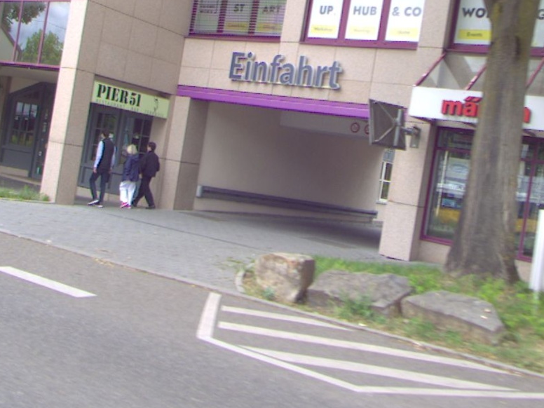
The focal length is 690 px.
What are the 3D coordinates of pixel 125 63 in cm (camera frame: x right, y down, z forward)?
(-361, -336, 1716)

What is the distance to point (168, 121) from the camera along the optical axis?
1870cm

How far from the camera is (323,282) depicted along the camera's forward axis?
8167 mm

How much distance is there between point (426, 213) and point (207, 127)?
719 cm

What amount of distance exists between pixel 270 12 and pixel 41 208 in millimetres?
7225

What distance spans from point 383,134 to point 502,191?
504 cm

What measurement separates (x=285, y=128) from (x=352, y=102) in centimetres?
681

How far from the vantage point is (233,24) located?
58.9 ft

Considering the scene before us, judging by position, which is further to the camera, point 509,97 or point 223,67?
point 223,67

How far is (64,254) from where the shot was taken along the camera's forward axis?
9.36 metres

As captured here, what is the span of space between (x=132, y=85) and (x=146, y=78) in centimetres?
58

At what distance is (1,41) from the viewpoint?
1883 centimetres

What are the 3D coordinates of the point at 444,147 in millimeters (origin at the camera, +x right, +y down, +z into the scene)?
(3682, -1166, 14625)

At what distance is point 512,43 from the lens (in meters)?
8.66

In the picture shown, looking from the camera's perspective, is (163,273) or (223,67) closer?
(163,273)

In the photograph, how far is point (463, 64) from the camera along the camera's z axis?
46.3ft

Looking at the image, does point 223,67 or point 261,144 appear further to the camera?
point 261,144

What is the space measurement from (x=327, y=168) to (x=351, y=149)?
172 cm

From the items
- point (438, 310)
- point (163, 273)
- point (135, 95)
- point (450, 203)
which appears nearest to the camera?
point (438, 310)

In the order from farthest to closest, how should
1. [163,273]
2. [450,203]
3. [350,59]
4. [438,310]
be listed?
1. [350,59]
2. [450,203]
3. [163,273]
4. [438,310]

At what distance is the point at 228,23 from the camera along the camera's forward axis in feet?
59.0

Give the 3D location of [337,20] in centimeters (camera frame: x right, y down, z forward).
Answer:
(155, -417, 1610)

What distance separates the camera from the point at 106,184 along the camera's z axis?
17.1 m
